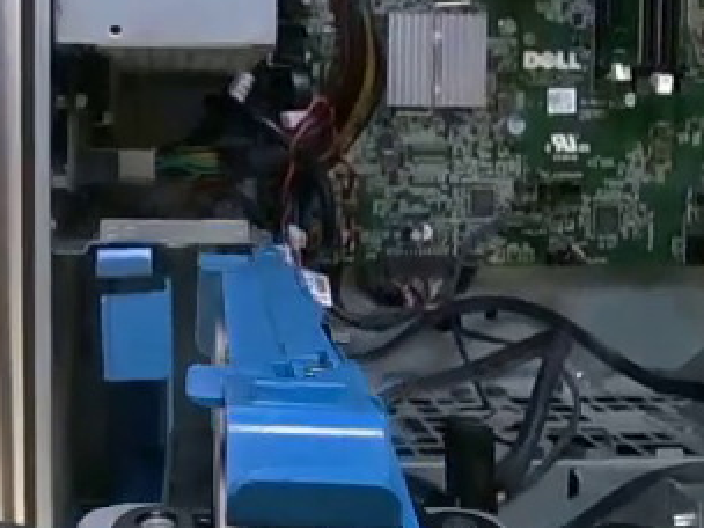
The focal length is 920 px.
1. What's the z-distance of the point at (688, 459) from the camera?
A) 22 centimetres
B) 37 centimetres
B
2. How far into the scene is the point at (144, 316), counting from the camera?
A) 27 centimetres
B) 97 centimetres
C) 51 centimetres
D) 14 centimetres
A
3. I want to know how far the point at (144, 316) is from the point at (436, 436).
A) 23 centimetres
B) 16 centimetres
B
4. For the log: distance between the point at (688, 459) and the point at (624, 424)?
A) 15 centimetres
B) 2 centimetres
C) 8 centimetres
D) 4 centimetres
D
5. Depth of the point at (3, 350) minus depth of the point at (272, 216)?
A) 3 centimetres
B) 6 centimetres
B
